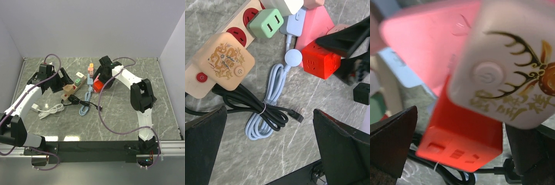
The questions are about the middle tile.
From the end effector fingertips to the beige power strip located at x=187, y=79 it is 14.3 centimetres.
